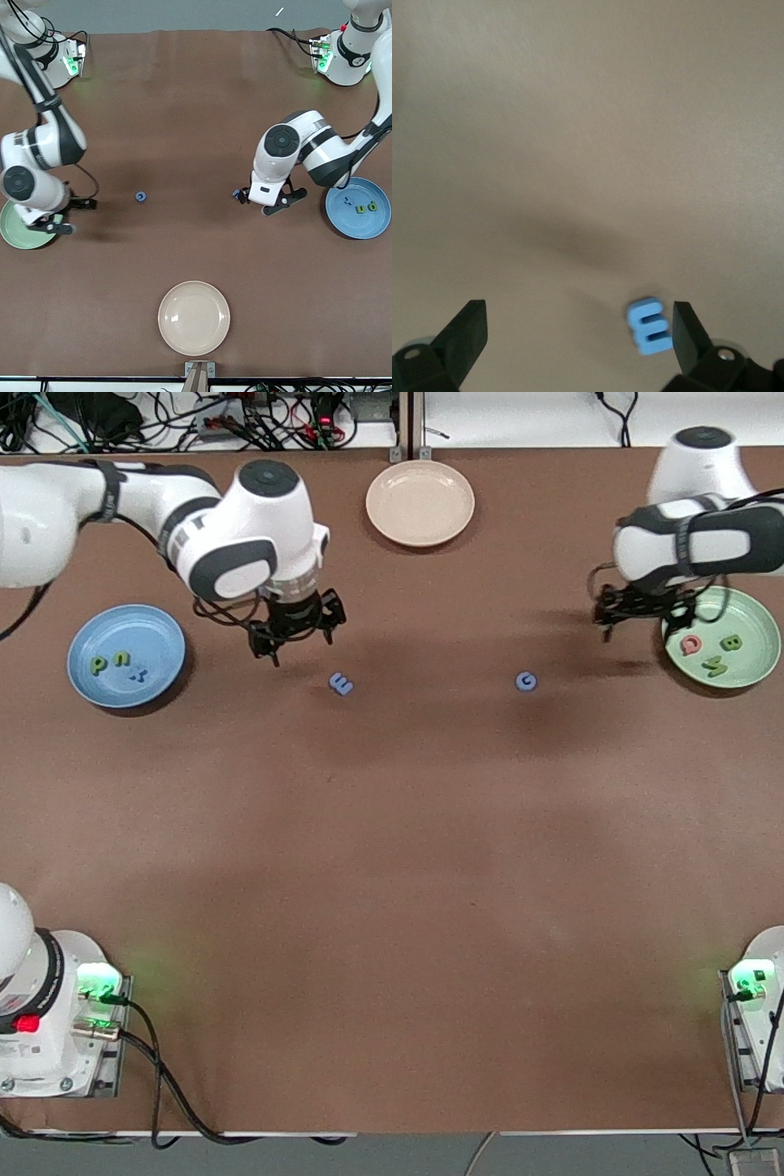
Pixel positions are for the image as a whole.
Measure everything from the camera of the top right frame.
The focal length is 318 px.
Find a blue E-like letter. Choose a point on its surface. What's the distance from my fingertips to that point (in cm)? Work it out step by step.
Where the fingertips would meet: at (579, 319), depth ≈ 16.4 cm
Blue E-like letter: at (649, 328), depth ≈ 21.3 cm
Ahead = object depth - fingertip depth = 21.3 - 16.4 = 4.9 cm
Right of the fingertips ≈ 4.4 cm
Down from the fingertips ≈ 2.5 cm
Distance = sqrt(ahead^2 + right^2 + down^2) = sqrt(4.9^2 + 4.4^2 + 2.5^2) = 7.0 cm
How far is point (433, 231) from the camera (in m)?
0.218
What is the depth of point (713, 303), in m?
0.215
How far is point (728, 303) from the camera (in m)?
0.215
